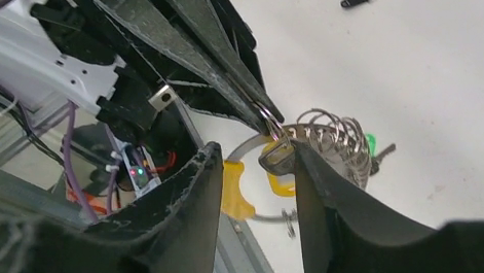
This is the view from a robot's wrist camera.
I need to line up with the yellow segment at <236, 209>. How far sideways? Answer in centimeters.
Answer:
Left 1.3 cm.
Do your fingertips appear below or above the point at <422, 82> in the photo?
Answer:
Below.
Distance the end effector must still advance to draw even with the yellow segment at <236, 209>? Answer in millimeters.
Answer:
Roughly 14 mm.
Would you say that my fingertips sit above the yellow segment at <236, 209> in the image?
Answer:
Yes.
